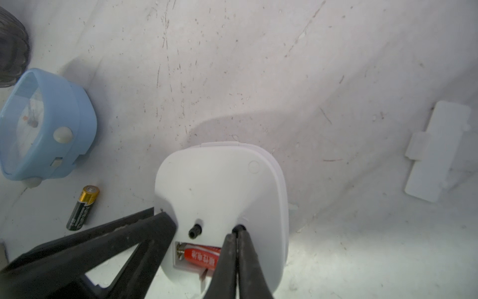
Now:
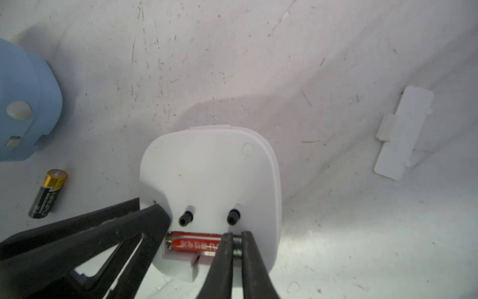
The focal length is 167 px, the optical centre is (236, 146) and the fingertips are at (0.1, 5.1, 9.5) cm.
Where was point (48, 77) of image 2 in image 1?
[86, 103]
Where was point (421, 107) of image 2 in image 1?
[456, 123]
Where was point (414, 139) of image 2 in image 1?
[450, 158]
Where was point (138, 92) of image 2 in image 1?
[162, 114]
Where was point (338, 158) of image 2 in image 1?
[363, 178]
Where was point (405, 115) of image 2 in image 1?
[438, 132]
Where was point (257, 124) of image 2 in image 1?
[276, 143]
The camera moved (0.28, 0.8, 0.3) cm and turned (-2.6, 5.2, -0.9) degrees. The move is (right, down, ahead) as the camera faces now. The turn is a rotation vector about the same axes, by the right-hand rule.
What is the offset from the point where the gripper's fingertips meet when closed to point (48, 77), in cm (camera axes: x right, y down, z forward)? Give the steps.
Same point in image 1: (86, 103)
Lens distortion: small, but non-square pixels can throw off triangulation
Depth: about 15.5 cm
Right of the camera: about -17.4 cm
Down from the camera: about -5.9 cm
Offset = (right, down, depth) - fingertips = (-17.4, -5.9, 15.5) - (0.1, 5.1, 9.5) = (-17.5, -11.0, 6.0) cm
If I closed now, would that point be between the fingertips? no
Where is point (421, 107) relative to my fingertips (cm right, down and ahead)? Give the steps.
Same point in image 1: (456, 123)
Lens distortion: small
Corrected for the turn = (456, 123) rotated by (2.6, -5.2, 0.9) degrees = (420, 121)
Parallax in y = 121 - 107 = 14 px
Pixels from centre = 121 - 146 = -25 px
Depth = (focal length * move down - pixels from centre * move ahead) / parallax = (167 * 0.8 - (-25) * 0.3) / 14 = (133.6 - (-7.5)) / 14 = 141.1 / 14 = 10.1 cm
Right of the camera: about 11.2 cm
Down from the camera: about -2.2 cm
Offset = (right, down, depth) - fingertips = (11.2, -2.2, 10.1) - (0.1, 5.1, 9.5) = (11.1, -7.3, 0.6) cm
If I closed now, would that point be between the fingertips? no
